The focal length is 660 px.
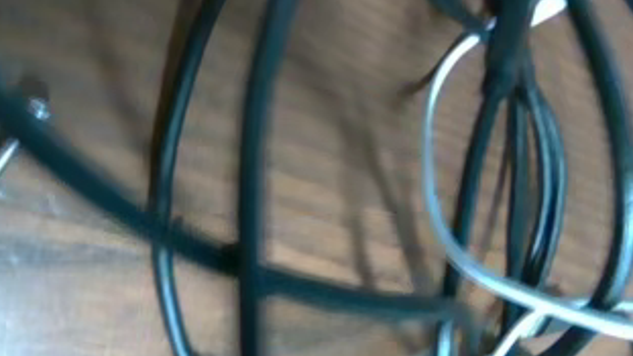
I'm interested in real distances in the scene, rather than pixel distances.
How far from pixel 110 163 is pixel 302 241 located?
0.059 m

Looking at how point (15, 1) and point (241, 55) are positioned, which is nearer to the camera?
point (15, 1)

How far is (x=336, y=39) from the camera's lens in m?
0.171

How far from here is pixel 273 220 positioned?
0.562 feet

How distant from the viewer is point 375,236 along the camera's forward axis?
0.642 ft

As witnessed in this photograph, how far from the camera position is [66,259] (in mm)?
139

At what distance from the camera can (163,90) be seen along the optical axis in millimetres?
145

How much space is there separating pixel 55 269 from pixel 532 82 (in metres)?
0.154

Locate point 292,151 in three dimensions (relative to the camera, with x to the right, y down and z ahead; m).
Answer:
(-0.007, -0.007, 0.170)

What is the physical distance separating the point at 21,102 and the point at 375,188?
0.101m

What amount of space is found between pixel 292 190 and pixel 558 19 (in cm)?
11.7

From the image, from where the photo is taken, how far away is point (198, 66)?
0.149m

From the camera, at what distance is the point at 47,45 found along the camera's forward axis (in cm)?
12.7

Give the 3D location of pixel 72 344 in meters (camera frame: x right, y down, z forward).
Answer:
(-0.055, 0.037, 0.144)

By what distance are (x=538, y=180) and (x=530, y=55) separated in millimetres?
43

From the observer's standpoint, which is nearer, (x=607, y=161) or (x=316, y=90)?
(x=316, y=90)

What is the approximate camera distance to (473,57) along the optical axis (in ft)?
0.672

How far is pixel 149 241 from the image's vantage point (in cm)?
15.0

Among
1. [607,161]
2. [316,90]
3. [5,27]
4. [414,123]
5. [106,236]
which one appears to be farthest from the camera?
[607,161]

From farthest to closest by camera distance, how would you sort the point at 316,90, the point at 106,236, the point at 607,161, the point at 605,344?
the point at 605,344
the point at 607,161
the point at 316,90
the point at 106,236

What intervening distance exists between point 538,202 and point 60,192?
16.0cm

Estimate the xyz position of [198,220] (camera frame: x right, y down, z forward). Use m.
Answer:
(-0.029, 0.010, 0.158)
